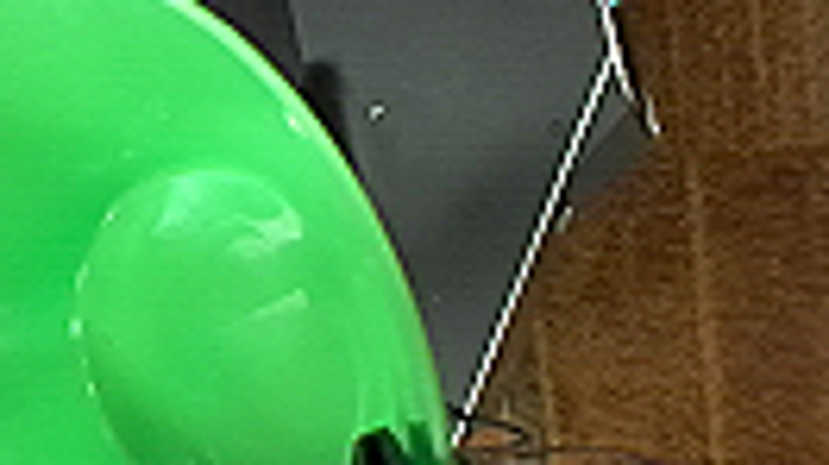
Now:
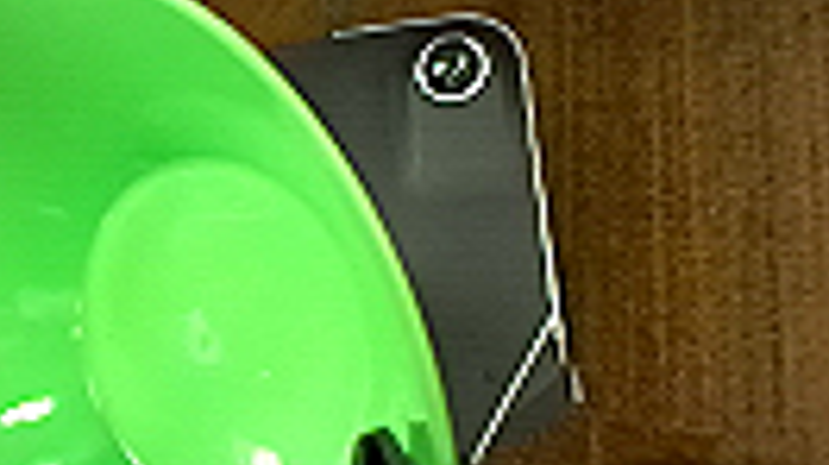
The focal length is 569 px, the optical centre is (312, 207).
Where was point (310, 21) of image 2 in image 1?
out of view
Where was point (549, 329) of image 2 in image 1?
[610, 64]
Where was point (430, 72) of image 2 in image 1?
out of view
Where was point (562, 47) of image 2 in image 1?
out of view
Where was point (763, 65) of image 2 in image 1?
out of view
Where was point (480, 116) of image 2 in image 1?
out of view
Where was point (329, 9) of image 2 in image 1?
out of view
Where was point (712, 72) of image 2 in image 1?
out of view
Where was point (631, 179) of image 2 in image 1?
out of view
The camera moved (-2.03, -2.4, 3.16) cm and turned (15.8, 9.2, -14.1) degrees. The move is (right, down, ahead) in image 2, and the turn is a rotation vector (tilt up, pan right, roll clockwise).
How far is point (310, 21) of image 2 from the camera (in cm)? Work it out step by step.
In image 1: out of view, so can't triangulate
Estimated depth ≈ 79.9 cm
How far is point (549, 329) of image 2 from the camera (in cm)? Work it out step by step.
In image 1: (610, 64)
Lens distortion: small
Corrected for the turn = (610, 64) rotated by (-15.8, -9.2, 14.1) degrees = (504, 286)
Disparity in x = 504 − 549 = -45 px
Pixels from centre = 504 − 312 = 192 px
Depth = (focal length × move right − pixels from centre × move ahead) / disparity = (569 × (-2.03) − 192 × 3.16) / (-45) = (-1155.07 − 606.72) / (-45) = -1761.79 / (-45) = 39.2 cm
